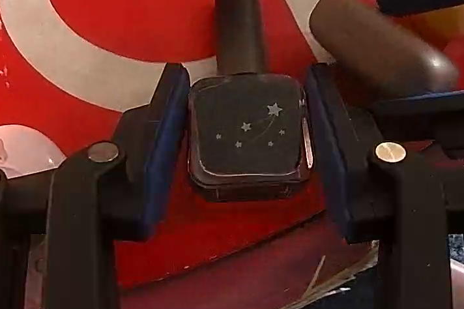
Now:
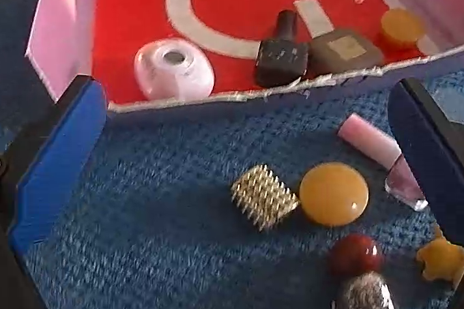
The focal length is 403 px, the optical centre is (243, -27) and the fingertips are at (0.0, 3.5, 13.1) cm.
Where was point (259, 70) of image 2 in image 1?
[201, 195]
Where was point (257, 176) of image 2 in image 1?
out of view
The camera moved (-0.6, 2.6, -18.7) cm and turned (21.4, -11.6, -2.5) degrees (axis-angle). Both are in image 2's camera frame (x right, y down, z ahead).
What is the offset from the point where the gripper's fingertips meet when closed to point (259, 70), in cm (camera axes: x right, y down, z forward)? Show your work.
Same point in image 1: (201, 195)
Lens distortion: large, but it has little effect on this depth
Without the rotation = (201, 195) rotated by (-21.4, 11.6, 2.5) degrees = (266, 455)
Parallax in y = 455 - 70 = 385 px
Pixels from centre = 455 - (-27) = 482 px
Depth = (focal length × move down - pixels from centre × move ahead) / parallax = (403 × 2.6 - 482 × (-18.7)) / 385 = (1047.8 - (-9013.4)) / 385 = 10061.2 / 385 = 26.1 cm
Right of the camera = (x - centre x) × depth / focal length = (259 - 243) × 26.1 / 403 = 1.0 cm
Down from the camera = (y - centre y) × depth / focal length = (70 - (-27)) × 26.1 / 403 = 6.3 cm
Offset = (right, down, depth) - fingertips = (1.0, 6.3, 26.1) - (0.0, 3.5, 13.1) = (1.0, 2.8, 13.0) cm
Between the fingers? no
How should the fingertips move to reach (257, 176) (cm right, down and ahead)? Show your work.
Same point in image 1: out of view, so can't triangulate
Depth by eye ≈ 18.7 cm
Right of the camera ≈ 0.7 cm
Down from the camera ≈ 10.3 cm
Offset = (right, down, depth) - fingertips = (0.7, 10.3, 18.7) - (0.0, 3.5, 13.1) = (0.7, 6.8, 5.6) cm
Between the fingers? no
